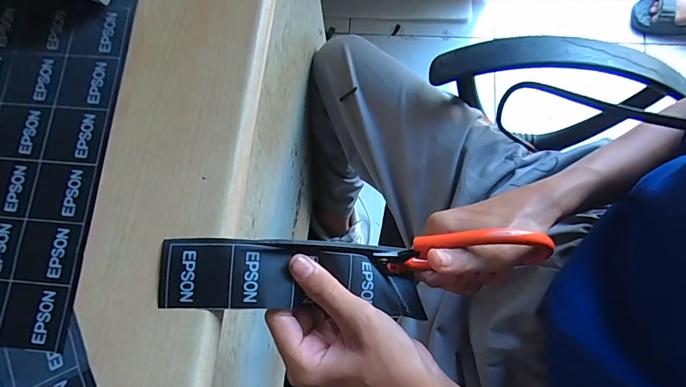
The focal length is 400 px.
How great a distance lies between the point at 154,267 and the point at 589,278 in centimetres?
33.8

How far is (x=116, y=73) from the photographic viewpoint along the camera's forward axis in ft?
0.941

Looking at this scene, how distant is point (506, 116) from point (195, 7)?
0.943m

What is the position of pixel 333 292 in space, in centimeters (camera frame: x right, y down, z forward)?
(-0.6, 6.3, 25.4)

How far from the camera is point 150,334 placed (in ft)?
0.811

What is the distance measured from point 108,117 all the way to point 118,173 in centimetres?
4.2

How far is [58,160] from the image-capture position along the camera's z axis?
0.896 feet

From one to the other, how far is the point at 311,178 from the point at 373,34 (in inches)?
22.48

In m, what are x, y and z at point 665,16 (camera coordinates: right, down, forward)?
(0.829, -0.454, 1.025)

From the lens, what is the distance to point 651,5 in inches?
41.55

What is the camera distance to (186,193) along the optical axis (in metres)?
0.266

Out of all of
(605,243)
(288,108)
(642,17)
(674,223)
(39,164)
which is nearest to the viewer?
(674,223)

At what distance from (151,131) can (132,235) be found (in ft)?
0.237

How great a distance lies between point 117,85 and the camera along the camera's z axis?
0.933 feet

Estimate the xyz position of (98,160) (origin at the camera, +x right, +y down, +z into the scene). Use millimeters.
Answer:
(-167, -23, 274)

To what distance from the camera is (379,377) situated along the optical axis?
0.777ft

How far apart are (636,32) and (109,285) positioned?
1328 mm

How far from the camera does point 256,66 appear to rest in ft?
0.935

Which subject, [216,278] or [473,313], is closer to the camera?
[216,278]

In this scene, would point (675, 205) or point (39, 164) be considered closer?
point (675, 205)

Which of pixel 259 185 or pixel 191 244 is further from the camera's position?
pixel 259 185

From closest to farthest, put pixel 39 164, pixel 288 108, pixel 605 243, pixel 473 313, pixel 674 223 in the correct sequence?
pixel 674 223
pixel 39 164
pixel 605 243
pixel 473 313
pixel 288 108

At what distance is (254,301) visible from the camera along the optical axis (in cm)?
25.0
